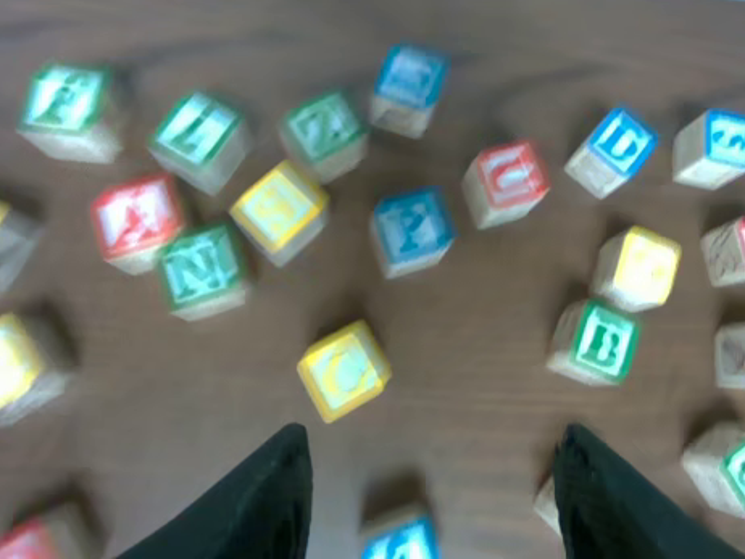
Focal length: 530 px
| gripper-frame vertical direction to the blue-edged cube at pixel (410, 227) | down |
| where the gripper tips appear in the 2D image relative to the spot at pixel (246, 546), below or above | above |
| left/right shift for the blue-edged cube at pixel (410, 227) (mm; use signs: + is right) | -9 |
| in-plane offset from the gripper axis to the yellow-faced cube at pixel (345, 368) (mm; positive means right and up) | -36, -69 |
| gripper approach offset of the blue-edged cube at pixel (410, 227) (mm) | 163 |
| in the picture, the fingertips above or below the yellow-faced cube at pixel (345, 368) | below |
